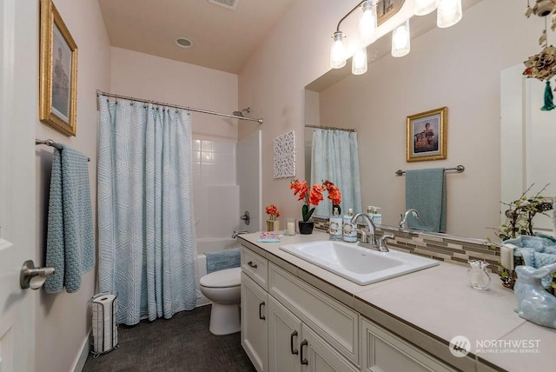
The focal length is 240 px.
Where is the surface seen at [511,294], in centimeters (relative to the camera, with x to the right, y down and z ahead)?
(68, 31, 70)

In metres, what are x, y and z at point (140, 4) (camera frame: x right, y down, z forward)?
(-1.16, -1.52, 2.02)

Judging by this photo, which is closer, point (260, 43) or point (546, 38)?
point (546, 38)

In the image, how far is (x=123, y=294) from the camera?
2.06 m

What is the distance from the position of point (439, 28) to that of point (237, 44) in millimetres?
2119

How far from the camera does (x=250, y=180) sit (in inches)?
112

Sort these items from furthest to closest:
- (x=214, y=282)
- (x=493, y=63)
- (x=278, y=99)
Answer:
1. (x=278, y=99)
2. (x=214, y=282)
3. (x=493, y=63)

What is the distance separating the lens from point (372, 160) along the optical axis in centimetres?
136

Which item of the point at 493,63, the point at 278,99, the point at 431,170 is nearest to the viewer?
the point at 493,63

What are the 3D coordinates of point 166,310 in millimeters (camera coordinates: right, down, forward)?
(-985, 1100, 2121)

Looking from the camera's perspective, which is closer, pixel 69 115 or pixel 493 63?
pixel 493 63

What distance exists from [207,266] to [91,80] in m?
1.80

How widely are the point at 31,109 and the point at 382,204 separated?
143cm

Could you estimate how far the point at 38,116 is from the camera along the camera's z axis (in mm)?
996

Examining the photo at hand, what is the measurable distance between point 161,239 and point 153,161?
2.34ft

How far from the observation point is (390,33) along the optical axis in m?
1.22

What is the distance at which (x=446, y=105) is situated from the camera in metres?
1.02

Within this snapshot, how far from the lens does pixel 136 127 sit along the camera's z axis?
2.17 m

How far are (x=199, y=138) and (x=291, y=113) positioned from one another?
1546 mm

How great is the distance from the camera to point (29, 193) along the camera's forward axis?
2.12ft

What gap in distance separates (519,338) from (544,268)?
0.18 m

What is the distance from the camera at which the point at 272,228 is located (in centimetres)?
211
